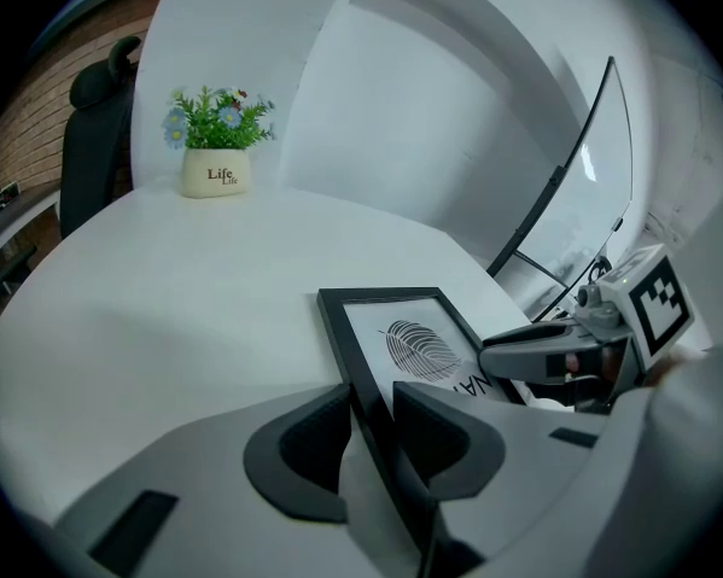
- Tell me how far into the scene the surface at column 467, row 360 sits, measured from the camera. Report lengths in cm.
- 15.0 cm.
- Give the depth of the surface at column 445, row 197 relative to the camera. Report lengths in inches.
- 25.7 in.
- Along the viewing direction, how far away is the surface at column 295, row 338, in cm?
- 12.3 cm.
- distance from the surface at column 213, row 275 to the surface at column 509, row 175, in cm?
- 105.3 cm.
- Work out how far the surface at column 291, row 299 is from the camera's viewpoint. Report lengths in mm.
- 148 mm.
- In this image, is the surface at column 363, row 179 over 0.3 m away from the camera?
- Yes.
